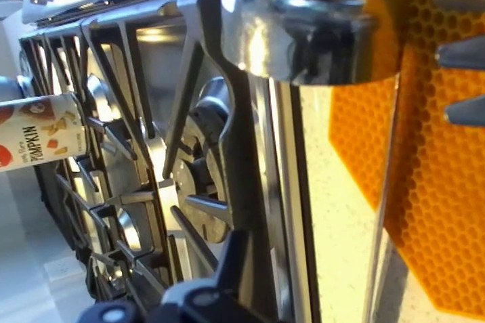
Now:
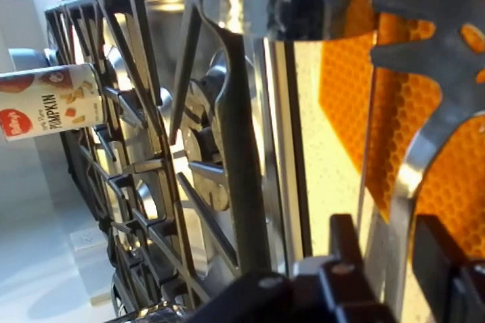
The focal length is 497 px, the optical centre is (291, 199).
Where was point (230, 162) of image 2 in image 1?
[235, 199]
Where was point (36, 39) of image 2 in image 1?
[8, 66]
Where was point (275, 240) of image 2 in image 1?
[279, 275]
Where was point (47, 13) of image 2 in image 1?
[22, 41]
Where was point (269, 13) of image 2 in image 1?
[296, 59]
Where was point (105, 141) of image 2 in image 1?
[85, 171]
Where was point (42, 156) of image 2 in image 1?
[13, 185]
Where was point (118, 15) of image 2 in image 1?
[104, 46]
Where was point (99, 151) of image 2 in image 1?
[77, 180]
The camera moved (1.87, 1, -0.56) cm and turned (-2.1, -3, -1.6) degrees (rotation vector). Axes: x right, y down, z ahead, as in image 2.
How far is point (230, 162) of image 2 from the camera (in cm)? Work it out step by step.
Match in image 1: (235, 199)
Lens distortion: small
With the camera's turn undone = (235, 199) rotated by (2.1, 3, 1.6) degrees = (261, 180)
Parallax in x = 261 - 230 = 31 px
Pixels from centre = 261 - 291 = -30 px
Depth = (focal length · move right - pixels from centre · move ahead) / parallax = (497 · 1.87 - (-30) · (-0.56)) / 31 = (929.39 - 16.8) / 31 = 912.59 / 31 = 29.4 cm
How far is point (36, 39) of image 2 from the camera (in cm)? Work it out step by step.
Match in image 1: (8, 66)
Lens distortion: small
With the camera's turn undone = (8, 66) rotated by (2.1, 3, 1.6) degrees = (43, 43)
Parallax in x = 43 - 36 = 7 px, too small to triangulate
Estimated depth ≈ 147.8 cm
